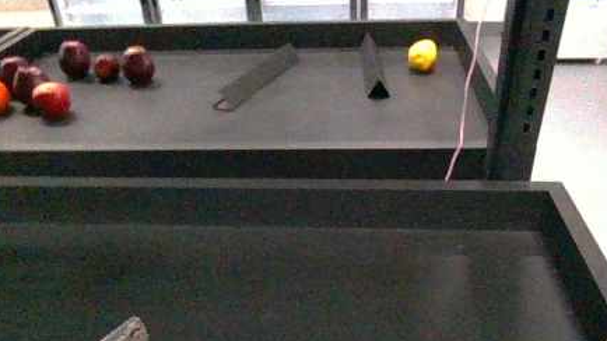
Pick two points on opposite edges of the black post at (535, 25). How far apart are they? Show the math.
True span ≈ 6.8 cm
Endpoints: (507, 19), (561, 31)
Span in the image = √((561 − 507)² + (31 − 19)²) = 55 px
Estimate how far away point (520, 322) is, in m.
0.659
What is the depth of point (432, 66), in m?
1.360
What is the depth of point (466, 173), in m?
0.882
